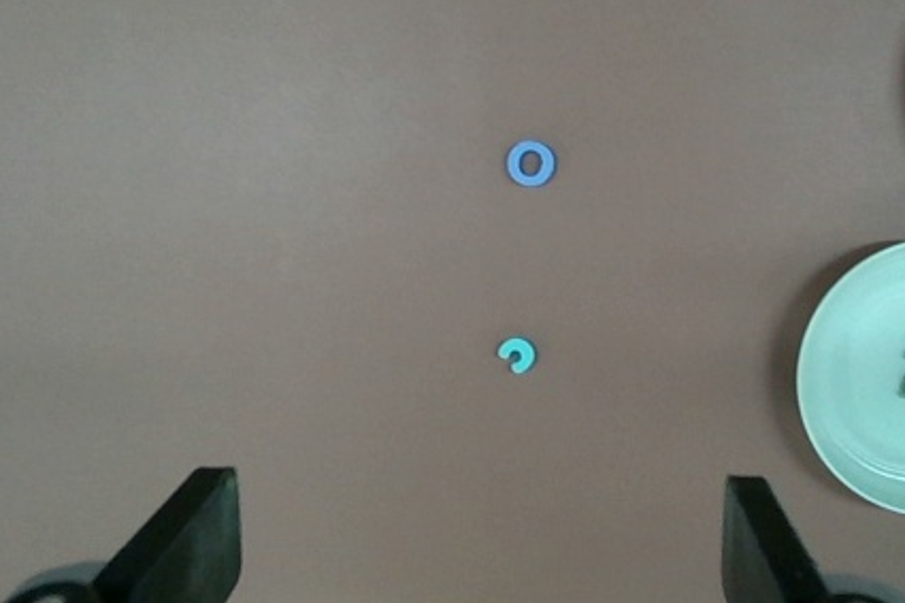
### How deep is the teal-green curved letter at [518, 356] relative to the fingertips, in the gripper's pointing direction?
The teal-green curved letter at [518, 356] is 42.8 cm ahead.

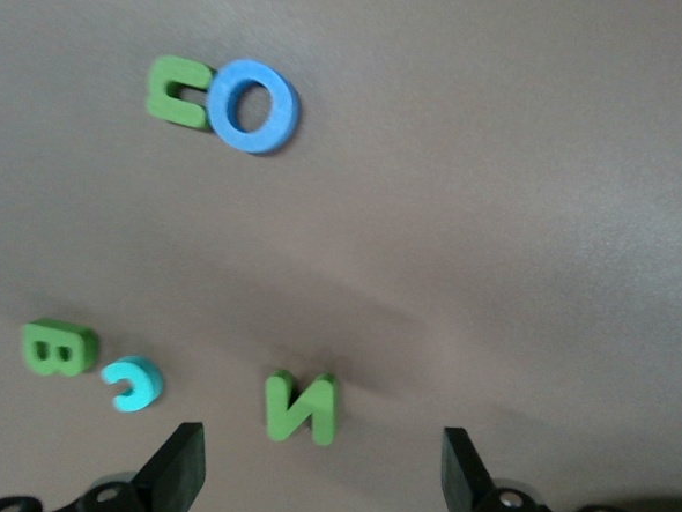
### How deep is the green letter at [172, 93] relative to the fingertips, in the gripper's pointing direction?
The green letter at [172, 93] is 1.9 cm ahead.

